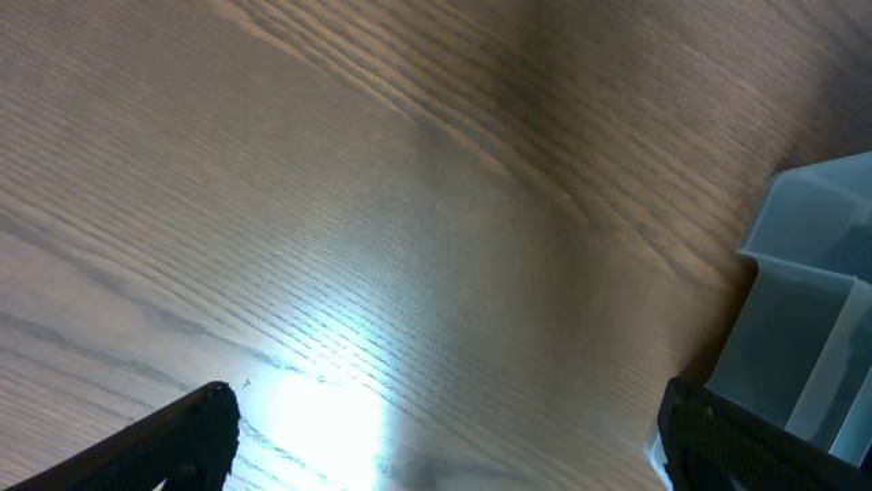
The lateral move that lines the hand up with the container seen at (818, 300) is 23 cm right.
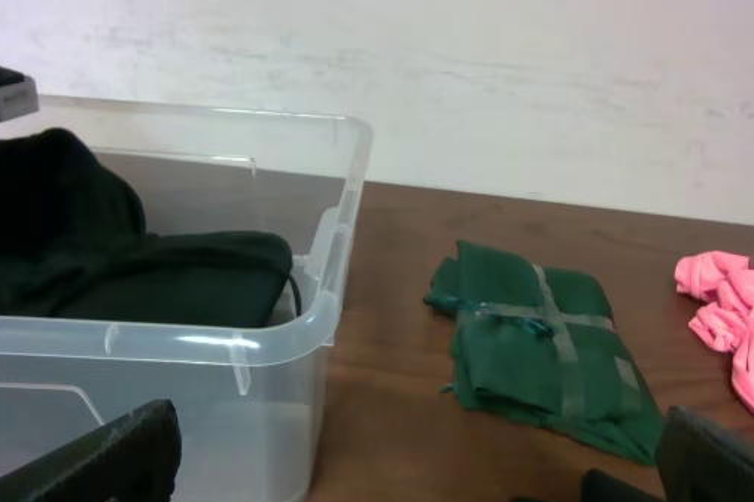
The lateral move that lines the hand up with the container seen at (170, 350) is 8 cm left.
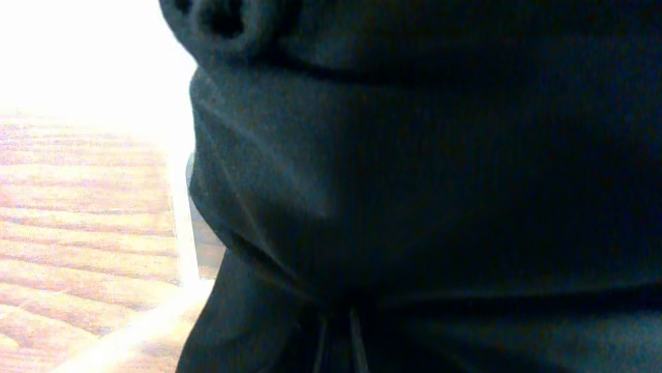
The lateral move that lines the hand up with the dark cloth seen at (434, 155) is 4 cm right.
